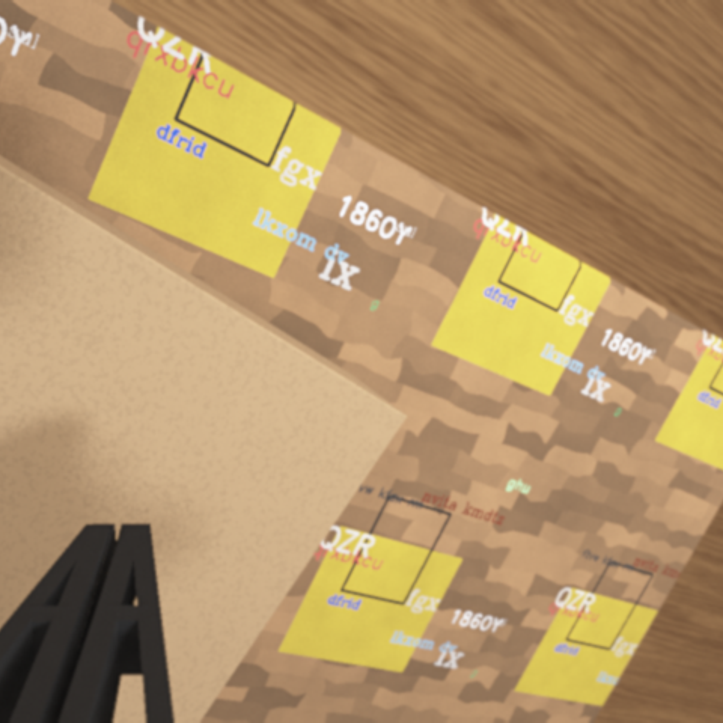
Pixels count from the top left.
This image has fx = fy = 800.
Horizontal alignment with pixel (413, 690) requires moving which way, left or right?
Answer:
right
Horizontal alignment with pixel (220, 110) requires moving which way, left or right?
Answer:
right
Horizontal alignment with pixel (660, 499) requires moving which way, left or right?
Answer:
right
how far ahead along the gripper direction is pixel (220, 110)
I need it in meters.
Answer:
0.167
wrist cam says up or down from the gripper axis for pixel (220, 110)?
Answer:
up
